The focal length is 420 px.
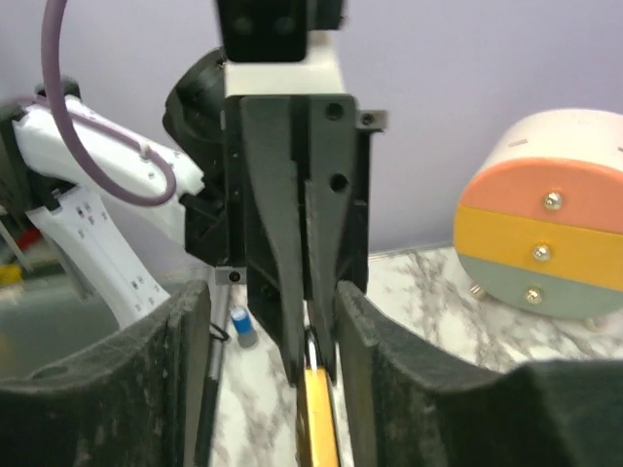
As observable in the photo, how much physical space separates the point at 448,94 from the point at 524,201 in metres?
0.25

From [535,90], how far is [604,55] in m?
0.10

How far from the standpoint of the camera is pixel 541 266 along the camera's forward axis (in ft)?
1.84

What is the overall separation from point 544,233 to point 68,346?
2.512 ft

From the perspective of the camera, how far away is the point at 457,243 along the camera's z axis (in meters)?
0.62

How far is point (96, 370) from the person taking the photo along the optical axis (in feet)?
0.24

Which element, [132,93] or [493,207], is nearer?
[493,207]

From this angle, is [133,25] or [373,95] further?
[373,95]

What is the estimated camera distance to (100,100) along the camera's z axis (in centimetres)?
64.5

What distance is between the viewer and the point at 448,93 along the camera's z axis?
0.69 metres

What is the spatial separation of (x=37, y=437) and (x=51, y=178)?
1.409 ft

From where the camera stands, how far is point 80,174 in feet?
1.22

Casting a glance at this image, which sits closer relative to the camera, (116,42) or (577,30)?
(116,42)

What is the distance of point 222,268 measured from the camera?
21.8 centimetres

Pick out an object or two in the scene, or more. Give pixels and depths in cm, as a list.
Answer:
- small brass padlock [317,408]: 12.5 cm

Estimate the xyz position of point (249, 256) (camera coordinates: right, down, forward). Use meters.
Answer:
(-0.029, 0.011, 0.198)

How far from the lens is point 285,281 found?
0.505 ft

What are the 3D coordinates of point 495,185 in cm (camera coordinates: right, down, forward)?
(22.9, -6.0, 53.9)
